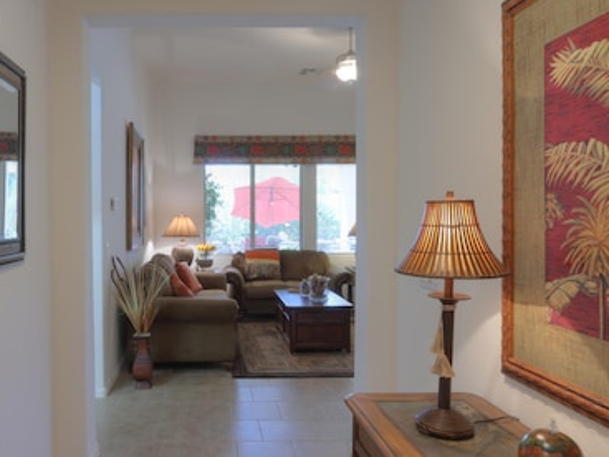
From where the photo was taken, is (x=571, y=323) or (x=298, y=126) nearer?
(x=571, y=323)

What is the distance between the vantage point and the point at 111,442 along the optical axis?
9.41 ft

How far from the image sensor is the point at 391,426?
149 centimetres

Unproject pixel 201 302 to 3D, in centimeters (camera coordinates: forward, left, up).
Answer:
(421, 91, -64)

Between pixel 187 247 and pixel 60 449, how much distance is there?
433 centimetres

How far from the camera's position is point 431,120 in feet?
7.58

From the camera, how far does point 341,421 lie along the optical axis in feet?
11.3

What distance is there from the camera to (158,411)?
3.37 m

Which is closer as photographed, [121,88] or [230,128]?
[121,88]

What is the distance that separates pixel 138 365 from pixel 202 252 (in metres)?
2.84

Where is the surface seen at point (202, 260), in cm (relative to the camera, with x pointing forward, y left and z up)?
(645, 137, -43)

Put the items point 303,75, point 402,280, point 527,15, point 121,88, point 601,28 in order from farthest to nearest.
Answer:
point 303,75 → point 121,88 → point 402,280 → point 527,15 → point 601,28

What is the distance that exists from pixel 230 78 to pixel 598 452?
6.10 m

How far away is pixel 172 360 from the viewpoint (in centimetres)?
419

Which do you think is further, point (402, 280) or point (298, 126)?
point (298, 126)

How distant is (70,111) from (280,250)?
15.5 ft

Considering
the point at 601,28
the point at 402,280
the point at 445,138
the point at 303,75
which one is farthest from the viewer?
the point at 303,75

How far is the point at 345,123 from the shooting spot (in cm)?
735

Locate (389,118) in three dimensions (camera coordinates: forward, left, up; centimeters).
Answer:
(275, -44, 59)

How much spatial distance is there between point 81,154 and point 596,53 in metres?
2.20

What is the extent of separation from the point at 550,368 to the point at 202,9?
7.36 feet

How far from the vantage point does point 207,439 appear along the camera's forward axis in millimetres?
3002

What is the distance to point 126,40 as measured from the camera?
4652mm
